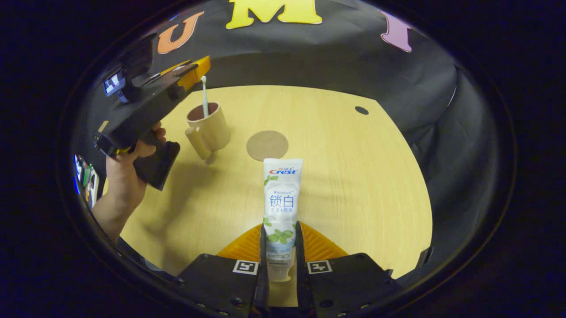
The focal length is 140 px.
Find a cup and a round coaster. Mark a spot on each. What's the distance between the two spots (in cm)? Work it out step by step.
Cup: at (207, 133), depth ≈ 24.6 cm
Round coaster: at (268, 144), depth ≈ 30.3 cm
Gap across the image ≈ 12.1 cm
Depth gap = 30.3 − 24.6 = 5.7 cm
Straight-line distance = √(gap across the image² + depth gap²) = √(12.1² + 5.7²) = 13.4 cm
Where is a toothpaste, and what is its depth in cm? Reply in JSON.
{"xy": [281, 170], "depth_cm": 15.2}
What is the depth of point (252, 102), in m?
0.411
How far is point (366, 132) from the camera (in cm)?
34.2
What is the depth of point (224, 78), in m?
0.456
